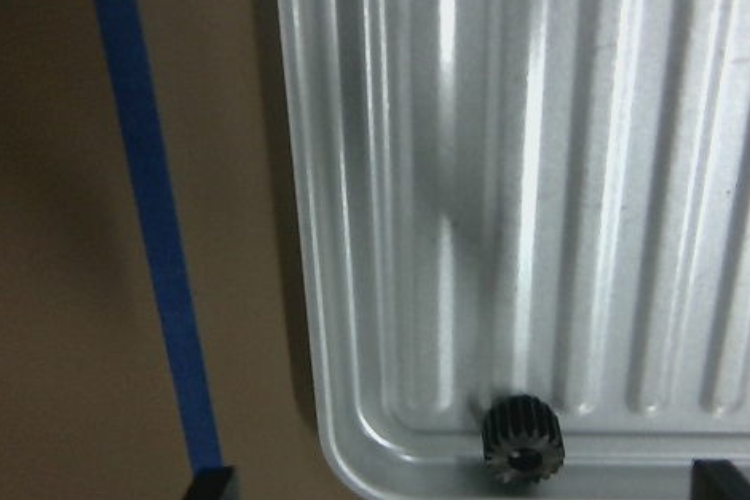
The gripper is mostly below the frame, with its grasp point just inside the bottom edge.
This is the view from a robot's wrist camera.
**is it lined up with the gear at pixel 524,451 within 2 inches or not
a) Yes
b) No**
a

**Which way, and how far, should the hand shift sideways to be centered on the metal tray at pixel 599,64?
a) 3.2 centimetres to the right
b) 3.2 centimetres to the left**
a

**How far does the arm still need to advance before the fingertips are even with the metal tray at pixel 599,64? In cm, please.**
1.8 centimetres

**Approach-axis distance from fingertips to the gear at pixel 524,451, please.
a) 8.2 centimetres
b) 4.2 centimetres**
b

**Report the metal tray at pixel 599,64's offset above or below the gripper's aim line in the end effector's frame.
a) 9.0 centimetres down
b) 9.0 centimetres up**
b

